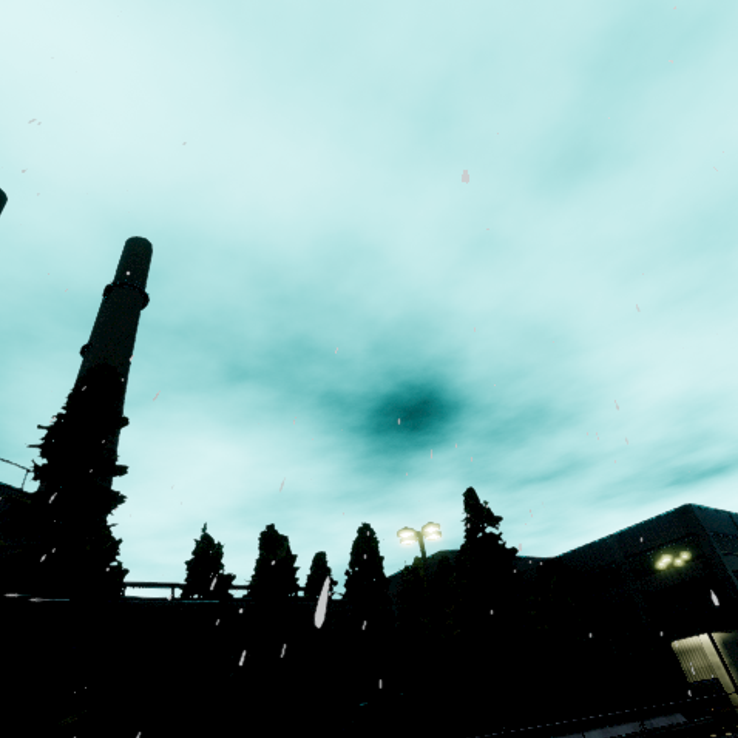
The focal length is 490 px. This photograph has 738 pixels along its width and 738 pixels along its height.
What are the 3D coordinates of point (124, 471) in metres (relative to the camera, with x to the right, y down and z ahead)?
(-11.18, 4.45, 22.78)

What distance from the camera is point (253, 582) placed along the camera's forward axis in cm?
4060

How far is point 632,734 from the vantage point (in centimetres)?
1594

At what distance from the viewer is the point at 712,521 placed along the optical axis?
48.4 metres

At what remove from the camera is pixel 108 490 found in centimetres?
2162

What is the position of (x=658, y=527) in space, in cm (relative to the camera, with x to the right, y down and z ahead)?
(2714, 1440, 4902)

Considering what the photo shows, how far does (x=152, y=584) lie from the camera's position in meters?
10.8

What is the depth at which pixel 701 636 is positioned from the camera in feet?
123

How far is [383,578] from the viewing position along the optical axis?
130 feet

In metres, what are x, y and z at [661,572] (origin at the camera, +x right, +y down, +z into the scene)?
(26.69, 18.11, 48.15)

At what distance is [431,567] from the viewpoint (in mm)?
49704

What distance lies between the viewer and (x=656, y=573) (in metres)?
48.4
